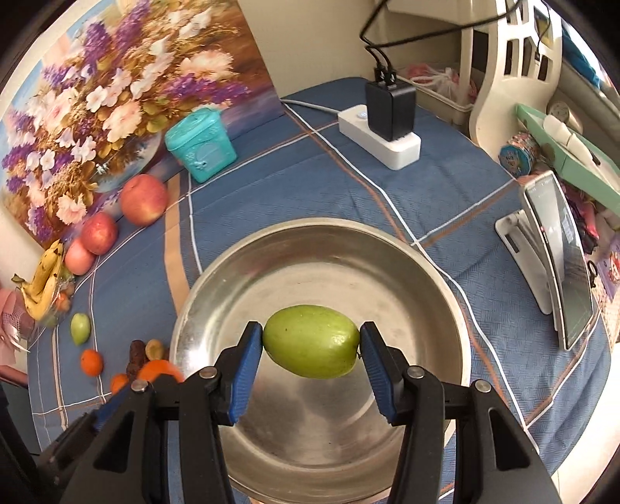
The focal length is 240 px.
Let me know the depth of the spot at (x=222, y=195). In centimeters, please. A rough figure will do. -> Close to 28 centimeters.
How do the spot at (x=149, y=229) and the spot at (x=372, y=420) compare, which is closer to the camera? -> The spot at (x=372, y=420) is nearer.
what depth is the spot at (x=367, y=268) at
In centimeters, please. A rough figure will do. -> It's about 20 centimeters away.
